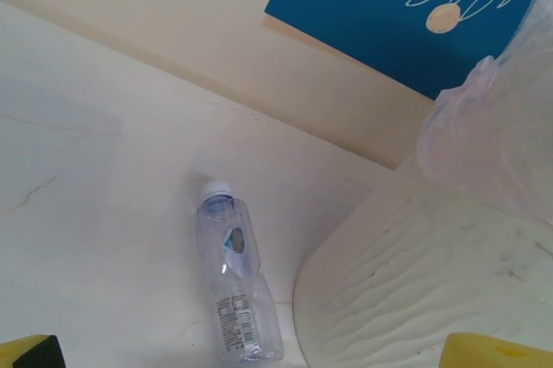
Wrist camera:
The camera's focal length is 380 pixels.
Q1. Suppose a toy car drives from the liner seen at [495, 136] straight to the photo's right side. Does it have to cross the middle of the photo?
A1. No

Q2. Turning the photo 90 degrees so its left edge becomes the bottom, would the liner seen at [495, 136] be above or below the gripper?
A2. Above

